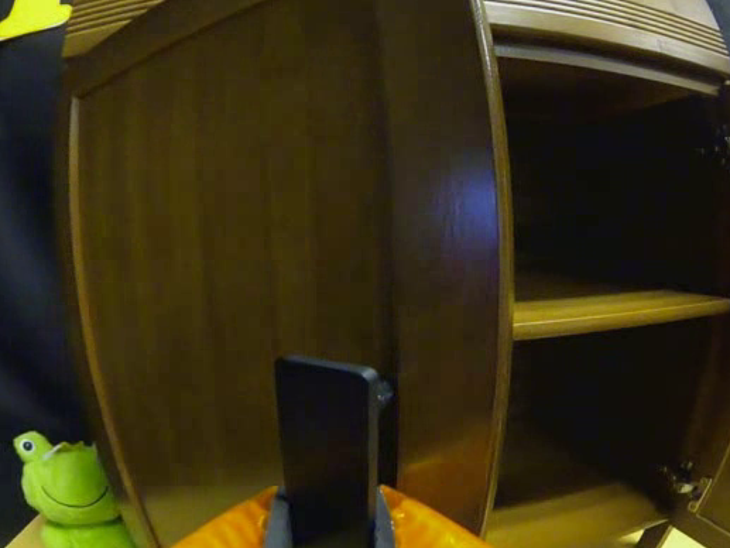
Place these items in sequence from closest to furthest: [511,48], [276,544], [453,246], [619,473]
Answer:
[276,544] < [453,246] < [511,48] < [619,473]

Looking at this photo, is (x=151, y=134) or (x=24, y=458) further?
(x=24, y=458)

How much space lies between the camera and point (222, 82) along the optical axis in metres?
0.173

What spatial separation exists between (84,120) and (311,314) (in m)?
0.233

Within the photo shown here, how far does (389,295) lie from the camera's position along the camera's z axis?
150mm

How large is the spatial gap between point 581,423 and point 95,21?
2.474 ft

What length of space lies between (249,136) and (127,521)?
0.384 metres

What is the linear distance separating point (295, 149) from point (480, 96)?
0.241 ft

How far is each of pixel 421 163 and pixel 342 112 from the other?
0.132ft

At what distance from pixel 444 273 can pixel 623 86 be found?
30.8cm

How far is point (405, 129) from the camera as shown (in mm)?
132

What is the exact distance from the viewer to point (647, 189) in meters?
0.428

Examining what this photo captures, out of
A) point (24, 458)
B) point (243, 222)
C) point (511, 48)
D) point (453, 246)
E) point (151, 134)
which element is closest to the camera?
point (453, 246)

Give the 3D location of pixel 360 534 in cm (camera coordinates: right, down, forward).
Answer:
(0.1, 8.1, 10.5)

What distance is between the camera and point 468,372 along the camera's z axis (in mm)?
131

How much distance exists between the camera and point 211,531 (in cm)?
9.9

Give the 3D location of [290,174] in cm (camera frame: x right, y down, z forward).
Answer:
(-2.7, -4.2, 16.2)

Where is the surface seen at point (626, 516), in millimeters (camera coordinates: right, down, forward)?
(307, 308, 383)

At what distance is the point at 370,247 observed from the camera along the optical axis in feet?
0.497

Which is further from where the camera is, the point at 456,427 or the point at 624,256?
the point at 624,256

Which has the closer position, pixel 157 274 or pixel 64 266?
pixel 157 274

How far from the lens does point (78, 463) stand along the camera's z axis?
388 millimetres

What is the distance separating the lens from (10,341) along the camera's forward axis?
640mm
